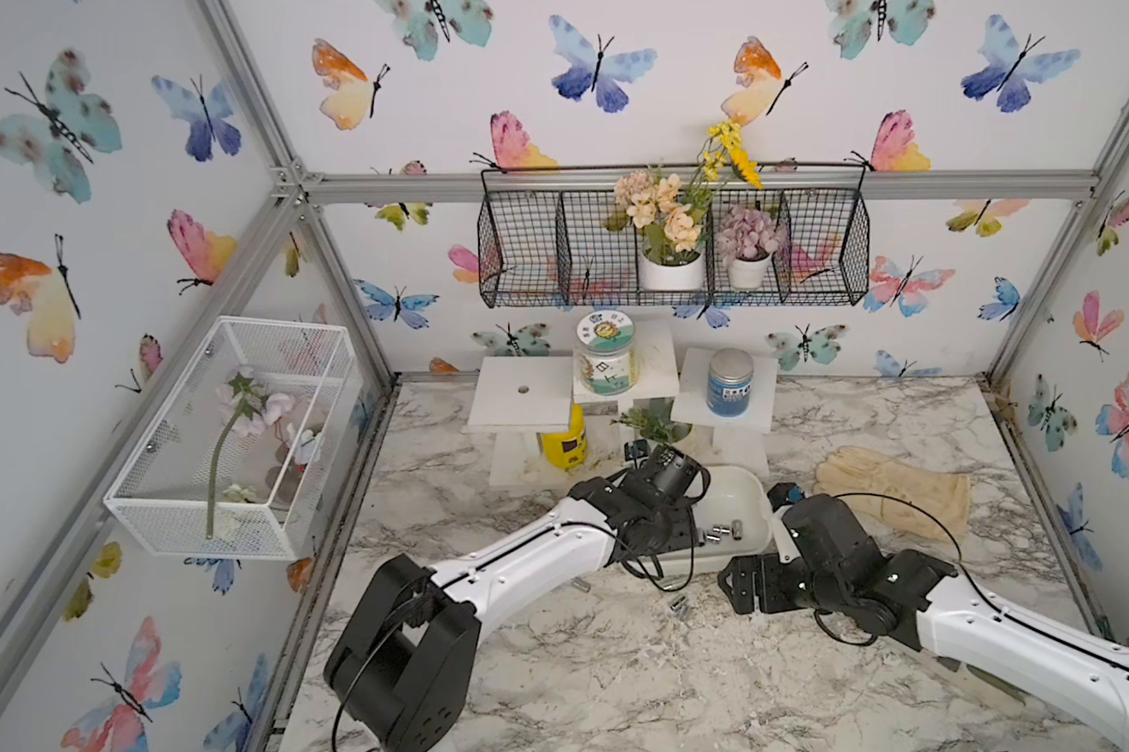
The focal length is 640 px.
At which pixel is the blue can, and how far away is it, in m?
(728, 376), 0.906 m
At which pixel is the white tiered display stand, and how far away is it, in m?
(514, 401), 0.992 m
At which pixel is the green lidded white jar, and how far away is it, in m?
(605, 338), 0.841 m
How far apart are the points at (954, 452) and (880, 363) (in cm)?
22.8
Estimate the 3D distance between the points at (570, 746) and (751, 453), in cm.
53.4
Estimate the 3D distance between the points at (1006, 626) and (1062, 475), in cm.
75.4
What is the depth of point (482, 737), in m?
0.833
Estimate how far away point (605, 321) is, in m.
0.862
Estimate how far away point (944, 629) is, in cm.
55.0
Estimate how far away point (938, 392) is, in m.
1.215
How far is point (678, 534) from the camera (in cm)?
80.3
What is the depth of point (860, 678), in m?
0.878
